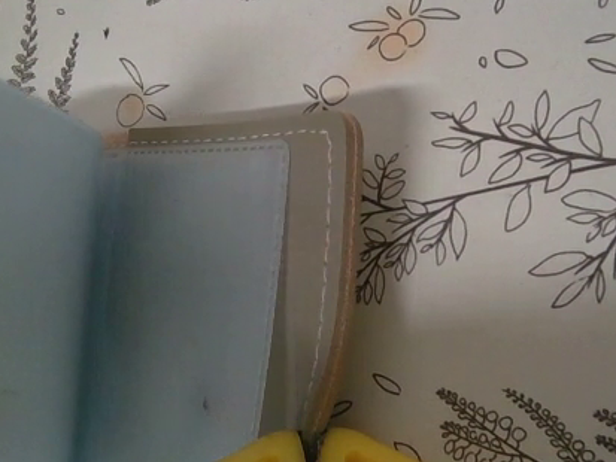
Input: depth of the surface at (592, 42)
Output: 8.6 centimetres.
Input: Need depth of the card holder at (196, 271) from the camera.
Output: 10.6 centimetres.
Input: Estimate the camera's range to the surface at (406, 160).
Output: 9.8 centimetres.
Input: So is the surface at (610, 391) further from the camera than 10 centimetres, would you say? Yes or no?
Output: No.
